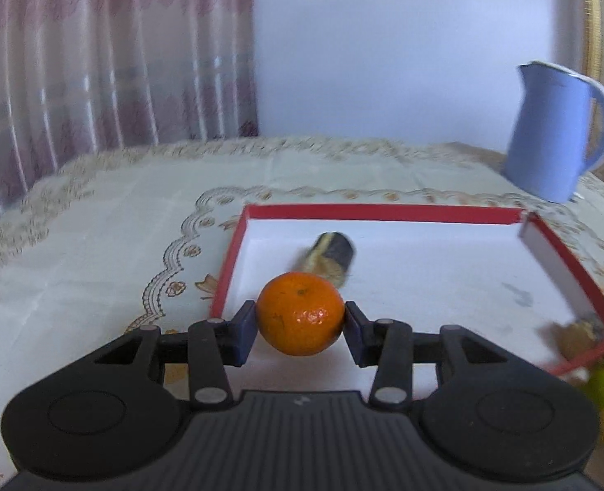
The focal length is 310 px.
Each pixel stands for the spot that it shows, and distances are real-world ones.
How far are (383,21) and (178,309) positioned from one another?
1.067 m

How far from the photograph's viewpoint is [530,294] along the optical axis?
0.220m

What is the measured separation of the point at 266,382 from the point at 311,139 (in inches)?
18.46

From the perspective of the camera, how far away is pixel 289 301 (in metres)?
0.129

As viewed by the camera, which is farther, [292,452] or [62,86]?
[62,86]

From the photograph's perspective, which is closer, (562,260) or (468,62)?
(562,260)

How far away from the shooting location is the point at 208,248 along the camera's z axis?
0.278 m

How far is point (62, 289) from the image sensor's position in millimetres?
219

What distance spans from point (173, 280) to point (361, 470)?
232 millimetres

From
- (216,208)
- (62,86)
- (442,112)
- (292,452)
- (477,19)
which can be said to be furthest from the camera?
(442,112)

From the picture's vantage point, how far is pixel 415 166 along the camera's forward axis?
1.508ft

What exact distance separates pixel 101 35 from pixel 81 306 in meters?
0.787

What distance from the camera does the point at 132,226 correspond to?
12.02 inches

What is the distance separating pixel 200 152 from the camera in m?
0.495

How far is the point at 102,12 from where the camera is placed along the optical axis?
514mm

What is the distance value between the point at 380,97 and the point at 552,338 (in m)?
1.005

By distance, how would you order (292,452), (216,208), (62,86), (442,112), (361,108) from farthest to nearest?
(361,108), (442,112), (62,86), (216,208), (292,452)

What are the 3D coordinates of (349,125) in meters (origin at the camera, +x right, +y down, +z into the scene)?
(0.177, -0.451, 1.084)

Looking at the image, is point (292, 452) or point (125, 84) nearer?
point (292, 452)

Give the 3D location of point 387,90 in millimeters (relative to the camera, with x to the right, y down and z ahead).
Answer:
(302, -544, 954)

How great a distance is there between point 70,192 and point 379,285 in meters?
0.472

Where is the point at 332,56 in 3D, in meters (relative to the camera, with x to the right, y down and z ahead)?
(0.111, -0.679, 0.953)

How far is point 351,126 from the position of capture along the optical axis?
1.083 meters
